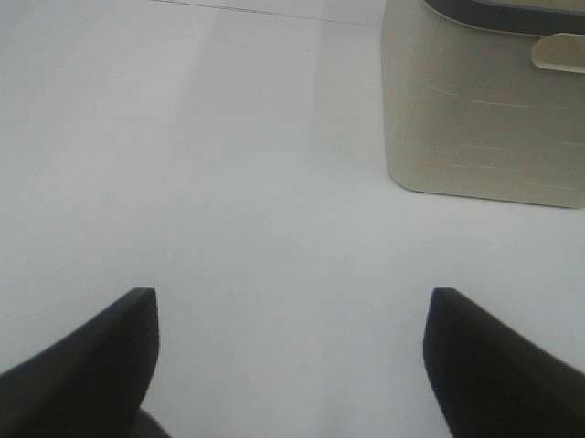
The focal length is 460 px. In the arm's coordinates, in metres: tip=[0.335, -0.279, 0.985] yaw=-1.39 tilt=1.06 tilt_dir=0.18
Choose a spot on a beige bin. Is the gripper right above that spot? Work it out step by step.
Beige bin: pixel (475, 119)
Where the gripper would land: below the image
Error right in the image ≈ 0.161 m
Error up in the image ≈ 0.249 m
Image right, in the arm's axes = (cos(yaw), sin(yaw)) = (cos(-1.39), sin(-1.39)) = (0.180, -0.984)
Image up, in the arm's axes = (-sin(yaw), cos(yaw)) = (0.984, 0.180)
Move = error right × image right + error up × image up = 0.161 × (0.180, -0.984) + 0.249 × (0.984, 0.180) = (0.274, -0.114) m
New position = tip + move = (0.335, -0.279) + (0.274, -0.114) = (0.609, -0.393) m
Length of the move = √(0.274² + (-0.114)²) = 0.297 m
Lined up (within 0.02 m)? 0.297 ≥ 0.02, so no
